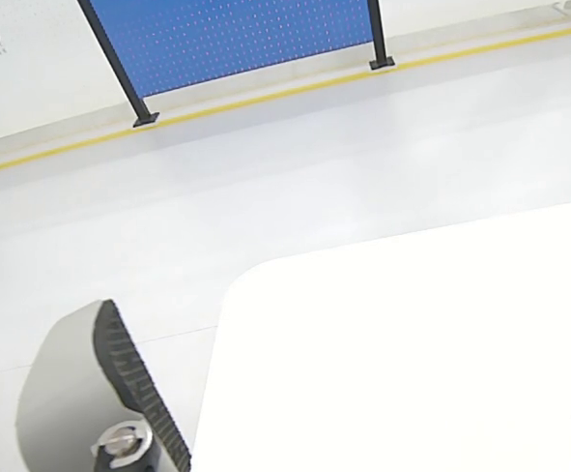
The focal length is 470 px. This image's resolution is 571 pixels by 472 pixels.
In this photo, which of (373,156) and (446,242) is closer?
(446,242)

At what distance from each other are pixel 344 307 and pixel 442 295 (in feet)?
0.265

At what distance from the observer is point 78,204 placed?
7.968 feet

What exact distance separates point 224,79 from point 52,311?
1.739 meters

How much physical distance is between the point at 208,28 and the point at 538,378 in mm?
2795

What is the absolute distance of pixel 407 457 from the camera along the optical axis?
10.20 inches

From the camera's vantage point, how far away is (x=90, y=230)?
2191 mm

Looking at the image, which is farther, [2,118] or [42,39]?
[2,118]

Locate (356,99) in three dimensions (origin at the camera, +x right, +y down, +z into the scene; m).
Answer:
(0.372, -0.708, 2.541)

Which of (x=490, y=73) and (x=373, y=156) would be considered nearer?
(x=373, y=156)

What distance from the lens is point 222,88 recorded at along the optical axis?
2.995 meters

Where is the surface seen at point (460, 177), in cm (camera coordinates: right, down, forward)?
(66.2, -23.0, 174.8)

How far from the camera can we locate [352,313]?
0.370 metres

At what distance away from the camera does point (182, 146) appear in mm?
2640

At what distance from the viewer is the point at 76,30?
2771mm

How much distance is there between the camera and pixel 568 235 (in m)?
0.374

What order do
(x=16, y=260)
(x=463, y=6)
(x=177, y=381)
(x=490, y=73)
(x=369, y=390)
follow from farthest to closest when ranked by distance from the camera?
1. (x=463, y=6)
2. (x=490, y=73)
3. (x=16, y=260)
4. (x=177, y=381)
5. (x=369, y=390)

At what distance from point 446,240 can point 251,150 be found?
2.049 metres

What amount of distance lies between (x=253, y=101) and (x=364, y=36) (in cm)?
71.8

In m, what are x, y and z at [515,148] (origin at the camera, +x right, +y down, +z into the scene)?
(0.907, -0.358, 1.797)

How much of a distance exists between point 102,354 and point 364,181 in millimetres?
1860

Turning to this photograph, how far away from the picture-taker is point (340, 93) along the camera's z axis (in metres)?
2.649

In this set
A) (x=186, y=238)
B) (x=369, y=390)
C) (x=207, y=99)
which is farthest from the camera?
(x=207, y=99)
